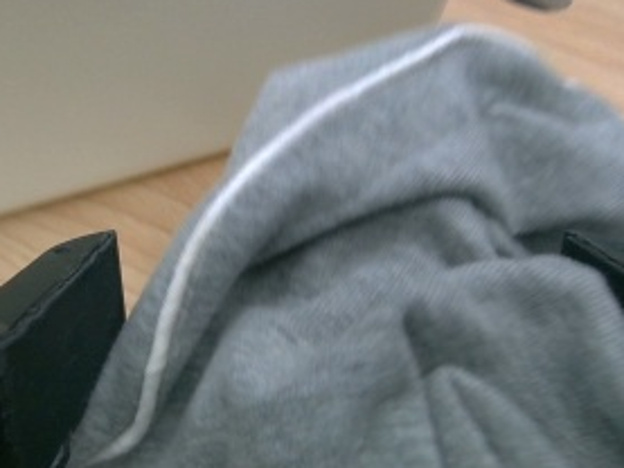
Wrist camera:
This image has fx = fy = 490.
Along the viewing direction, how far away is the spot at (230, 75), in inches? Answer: 6.2 inches.
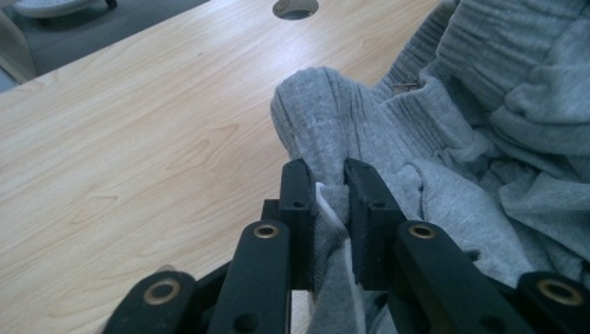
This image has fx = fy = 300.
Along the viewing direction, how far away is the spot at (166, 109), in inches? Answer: 9.9 inches.
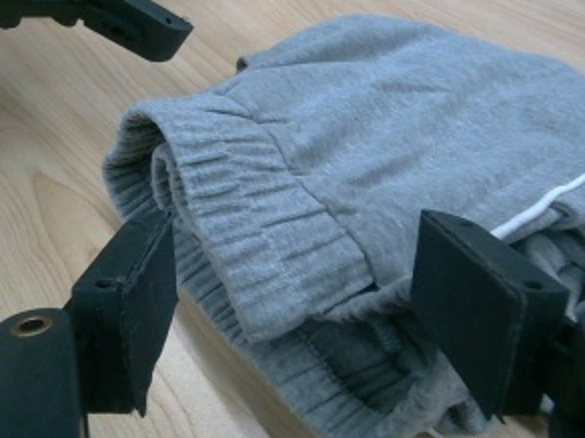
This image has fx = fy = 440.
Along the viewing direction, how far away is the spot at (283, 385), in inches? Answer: 5.0 inches.
